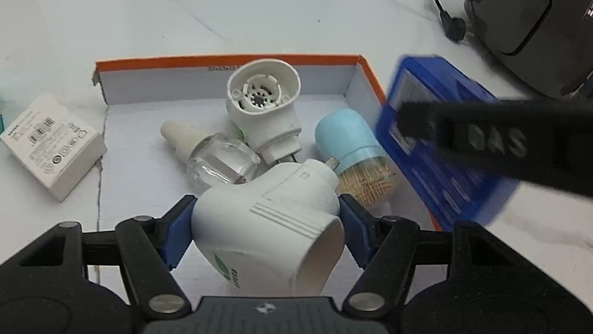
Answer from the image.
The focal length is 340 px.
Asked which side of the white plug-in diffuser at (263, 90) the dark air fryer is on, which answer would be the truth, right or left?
right
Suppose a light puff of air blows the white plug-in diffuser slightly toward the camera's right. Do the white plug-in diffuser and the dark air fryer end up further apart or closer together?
closer together
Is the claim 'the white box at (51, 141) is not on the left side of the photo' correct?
no
